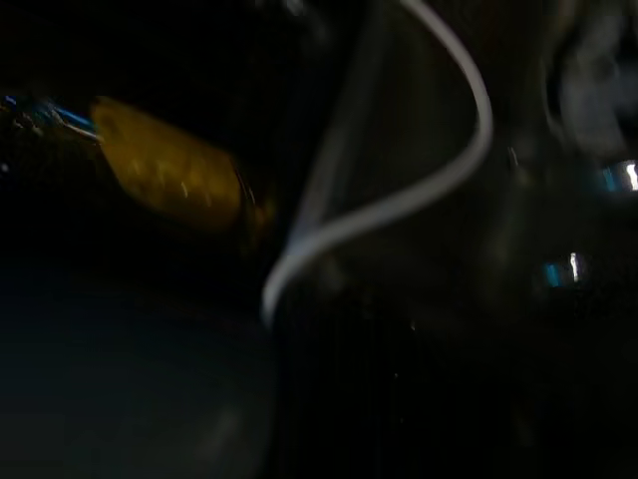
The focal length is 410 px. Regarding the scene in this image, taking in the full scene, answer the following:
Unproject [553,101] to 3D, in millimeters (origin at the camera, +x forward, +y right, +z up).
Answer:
(347, 199, 120)

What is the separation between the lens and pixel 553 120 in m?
0.350

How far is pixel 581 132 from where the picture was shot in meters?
0.333

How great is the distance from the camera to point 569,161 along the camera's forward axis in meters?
0.343

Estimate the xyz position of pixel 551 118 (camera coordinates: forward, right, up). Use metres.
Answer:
(0.351, 0.199, 0.106)

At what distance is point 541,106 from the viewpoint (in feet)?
1.174

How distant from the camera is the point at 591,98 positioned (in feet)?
1.057

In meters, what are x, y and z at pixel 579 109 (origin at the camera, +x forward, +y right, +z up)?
(0.331, 0.211, 0.107)

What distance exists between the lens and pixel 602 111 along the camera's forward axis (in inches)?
12.52

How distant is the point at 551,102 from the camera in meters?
0.349

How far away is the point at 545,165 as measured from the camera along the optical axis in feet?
1.175

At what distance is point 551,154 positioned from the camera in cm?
35.5
